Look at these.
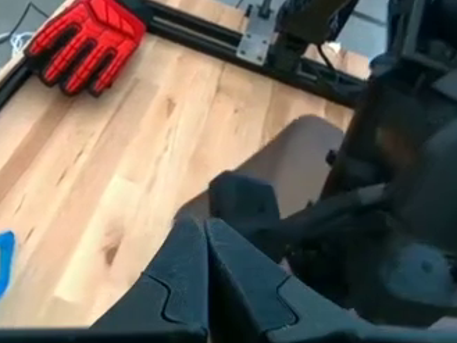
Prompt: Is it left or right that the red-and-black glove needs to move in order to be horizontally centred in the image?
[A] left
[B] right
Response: [B]

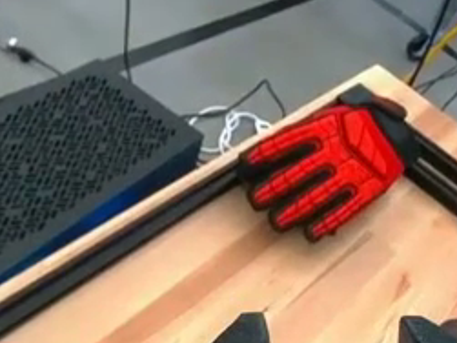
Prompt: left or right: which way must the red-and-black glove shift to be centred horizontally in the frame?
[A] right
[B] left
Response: [B]

